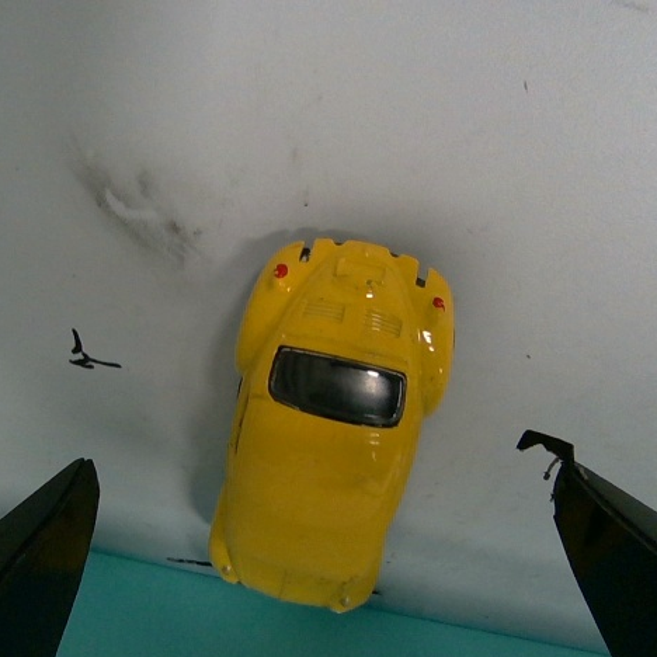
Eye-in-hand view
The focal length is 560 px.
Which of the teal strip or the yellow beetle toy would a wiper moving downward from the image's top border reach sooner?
The yellow beetle toy
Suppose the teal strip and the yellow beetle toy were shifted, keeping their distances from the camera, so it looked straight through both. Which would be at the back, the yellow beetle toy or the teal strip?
The teal strip
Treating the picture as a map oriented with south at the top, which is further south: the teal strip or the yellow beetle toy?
The yellow beetle toy
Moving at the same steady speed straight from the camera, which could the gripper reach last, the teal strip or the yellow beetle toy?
The teal strip
